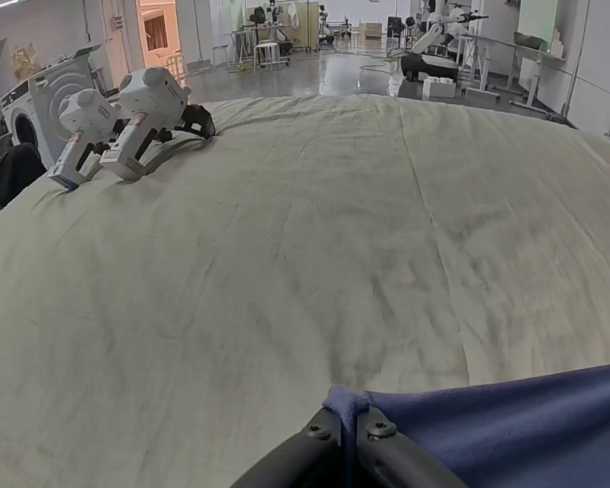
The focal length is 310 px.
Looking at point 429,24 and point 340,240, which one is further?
point 429,24

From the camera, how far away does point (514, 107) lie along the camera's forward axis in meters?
2.702

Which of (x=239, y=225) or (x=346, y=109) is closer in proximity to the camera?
(x=239, y=225)

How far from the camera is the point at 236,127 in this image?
2.009ft

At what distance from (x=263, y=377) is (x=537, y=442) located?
17.3 cm

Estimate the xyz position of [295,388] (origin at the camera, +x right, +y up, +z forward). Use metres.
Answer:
(-0.008, -0.091, 0.182)

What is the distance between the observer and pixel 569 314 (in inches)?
7.67

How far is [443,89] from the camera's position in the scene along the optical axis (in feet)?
8.877

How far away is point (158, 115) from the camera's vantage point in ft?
1.670

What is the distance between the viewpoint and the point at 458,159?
17.08 inches

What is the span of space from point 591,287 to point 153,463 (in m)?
0.397

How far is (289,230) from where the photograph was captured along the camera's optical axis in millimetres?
314

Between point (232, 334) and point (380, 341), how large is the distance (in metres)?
0.108

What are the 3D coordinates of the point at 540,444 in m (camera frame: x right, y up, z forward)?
(0.126, -0.108, 0.110)

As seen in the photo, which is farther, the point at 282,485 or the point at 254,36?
the point at 254,36

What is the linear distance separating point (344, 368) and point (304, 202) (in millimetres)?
211

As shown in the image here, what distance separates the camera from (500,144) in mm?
491

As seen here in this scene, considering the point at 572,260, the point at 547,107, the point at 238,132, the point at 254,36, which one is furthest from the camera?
the point at 254,36

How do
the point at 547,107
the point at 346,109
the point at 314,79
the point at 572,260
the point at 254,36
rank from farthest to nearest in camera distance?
1. the point at 254,36
2. the point at 314,79
3. the point at 547,107
4. the point at 346,109
5. the point at 572,260

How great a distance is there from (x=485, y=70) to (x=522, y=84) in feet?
3.296

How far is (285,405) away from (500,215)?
1.009 ft

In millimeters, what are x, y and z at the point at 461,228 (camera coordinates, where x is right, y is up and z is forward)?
(162, 19, 296)

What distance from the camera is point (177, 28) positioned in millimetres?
5187
